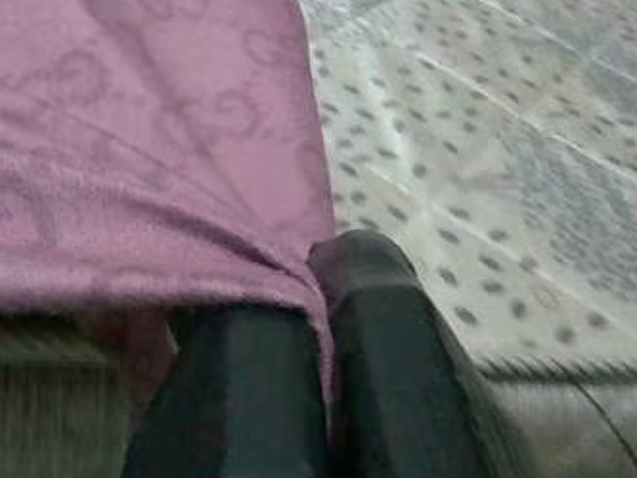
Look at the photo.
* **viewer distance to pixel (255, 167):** 12.2cm
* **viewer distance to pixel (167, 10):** 15.6cm
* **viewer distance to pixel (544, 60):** 44.1cm
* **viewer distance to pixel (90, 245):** 7.5cm
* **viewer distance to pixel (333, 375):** 6.9cm
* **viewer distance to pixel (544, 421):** 27.3cm
